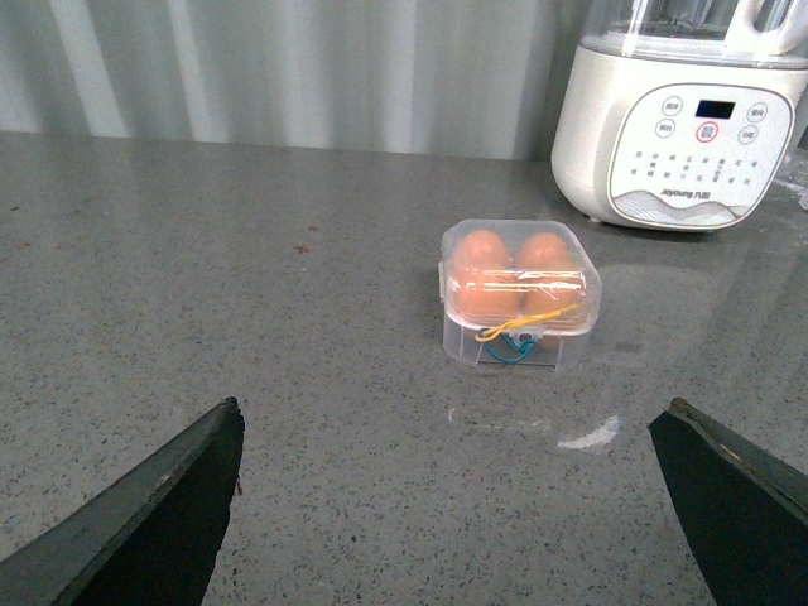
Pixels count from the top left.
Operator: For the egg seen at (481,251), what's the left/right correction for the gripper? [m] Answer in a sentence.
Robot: Measured sideways from the fingers, the position of the egg seen at (481,251) is 0.046m right.
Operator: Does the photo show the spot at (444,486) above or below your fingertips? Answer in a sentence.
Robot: In the photo, the spot at (444,486) is below the fingertips.
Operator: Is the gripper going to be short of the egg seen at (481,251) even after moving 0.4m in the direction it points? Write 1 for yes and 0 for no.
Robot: 0
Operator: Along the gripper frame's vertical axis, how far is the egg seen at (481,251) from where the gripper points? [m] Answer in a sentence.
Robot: The TCP, moving up or down in the gripper's frame to center on the egg seen at (481,251), needs to go 0.070m down.
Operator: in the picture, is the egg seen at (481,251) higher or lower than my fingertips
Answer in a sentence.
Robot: The egg seen at (481,251) is higher in the picture.
